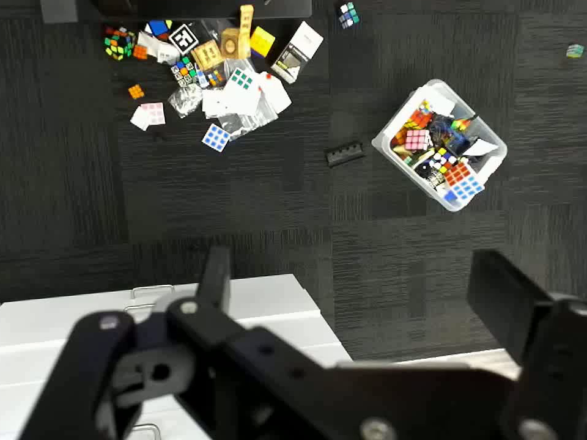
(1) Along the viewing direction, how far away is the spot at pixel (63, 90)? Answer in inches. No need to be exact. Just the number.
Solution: 45
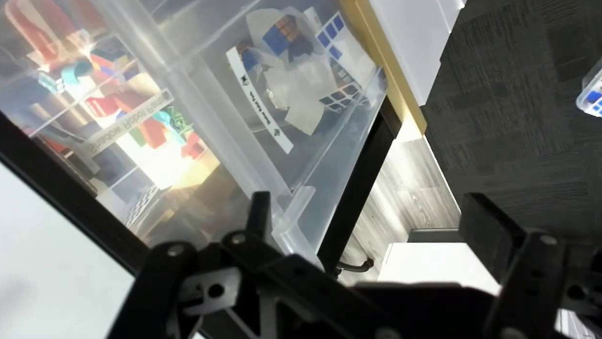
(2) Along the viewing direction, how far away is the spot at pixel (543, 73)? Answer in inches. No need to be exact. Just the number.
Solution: 47
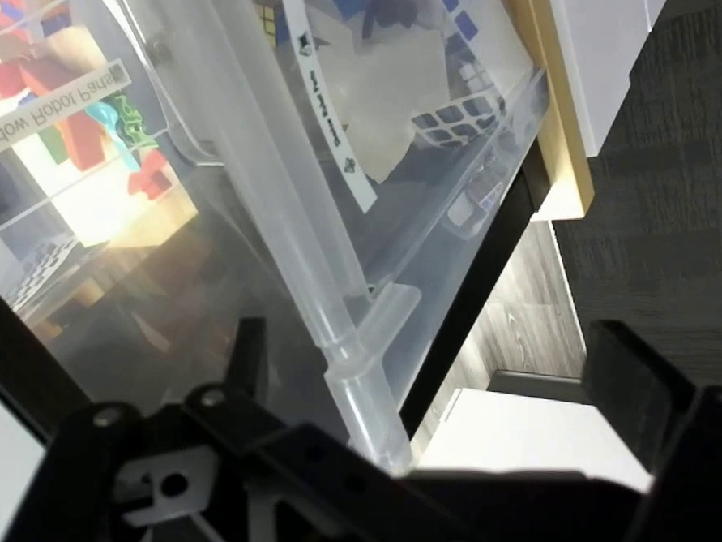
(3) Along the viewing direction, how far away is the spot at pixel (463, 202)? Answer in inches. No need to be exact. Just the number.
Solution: 12
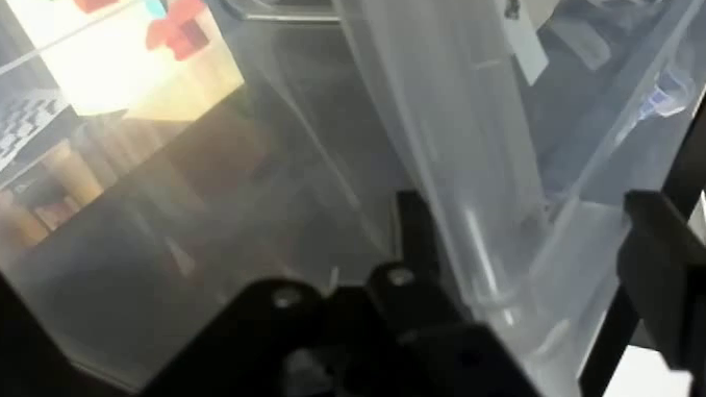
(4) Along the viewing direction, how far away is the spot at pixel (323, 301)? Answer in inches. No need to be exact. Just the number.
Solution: 5
